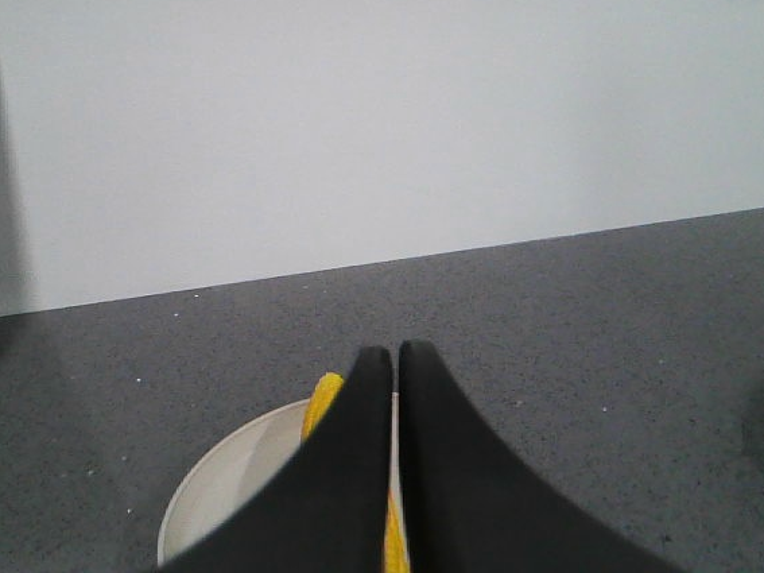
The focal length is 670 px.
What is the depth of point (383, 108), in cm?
65.2
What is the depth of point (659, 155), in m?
0.727
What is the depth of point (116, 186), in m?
0.636
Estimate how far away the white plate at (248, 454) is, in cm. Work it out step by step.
Physical span ≈ 12.7 cm
Endpoints: (158, 545), (303, 400)
Span in the image = √((303 − 158)² + (545 − 400)²) = 205 px
Depth = focal length × physical span / span in the image = 670 × 12.7 / 205 = 41.5 cm
